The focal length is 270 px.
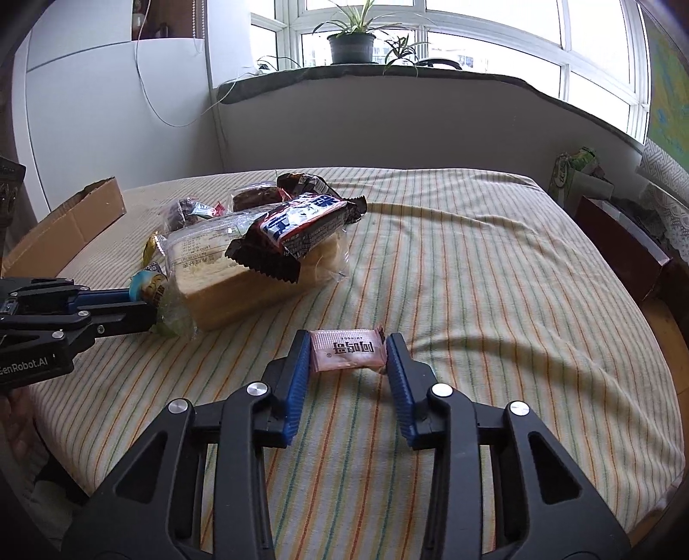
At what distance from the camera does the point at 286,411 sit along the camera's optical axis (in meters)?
0.07

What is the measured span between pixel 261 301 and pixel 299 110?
0.71m

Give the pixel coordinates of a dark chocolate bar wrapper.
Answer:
(297,228)

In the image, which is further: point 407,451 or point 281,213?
point 281,213

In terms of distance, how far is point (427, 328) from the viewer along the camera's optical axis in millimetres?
134

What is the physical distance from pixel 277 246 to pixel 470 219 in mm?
189

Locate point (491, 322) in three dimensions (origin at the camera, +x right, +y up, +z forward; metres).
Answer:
(0.082, -0.028, 0.132)

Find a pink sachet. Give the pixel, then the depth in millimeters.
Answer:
[348,348], 122 millimeters

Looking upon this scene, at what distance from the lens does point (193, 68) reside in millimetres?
534

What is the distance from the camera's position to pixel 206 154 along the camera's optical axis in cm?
72.1

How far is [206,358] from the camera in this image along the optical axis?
123mm

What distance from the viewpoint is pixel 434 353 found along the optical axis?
0.399 feet

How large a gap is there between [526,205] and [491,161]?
51.7cm

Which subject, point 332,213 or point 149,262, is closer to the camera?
point 332,213

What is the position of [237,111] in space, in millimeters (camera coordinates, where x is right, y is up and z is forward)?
(-345, 512, 680)

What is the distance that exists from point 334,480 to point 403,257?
0.15 m

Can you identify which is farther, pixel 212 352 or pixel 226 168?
pixel 226 168

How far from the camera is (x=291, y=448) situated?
3.50 inches

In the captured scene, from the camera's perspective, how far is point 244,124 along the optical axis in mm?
706
